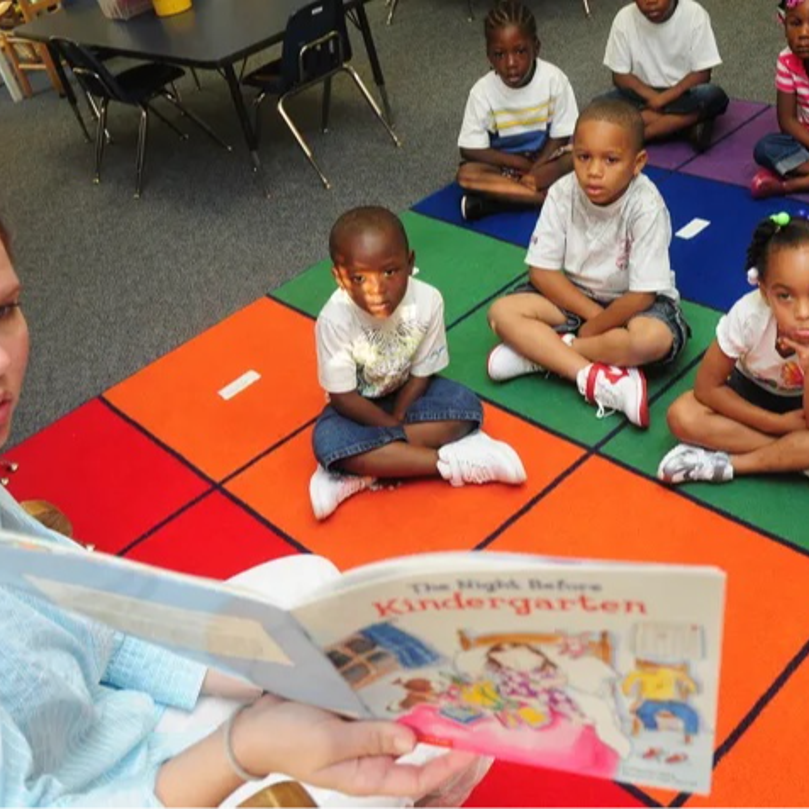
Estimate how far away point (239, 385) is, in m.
2.564
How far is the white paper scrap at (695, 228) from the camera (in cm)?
290.6
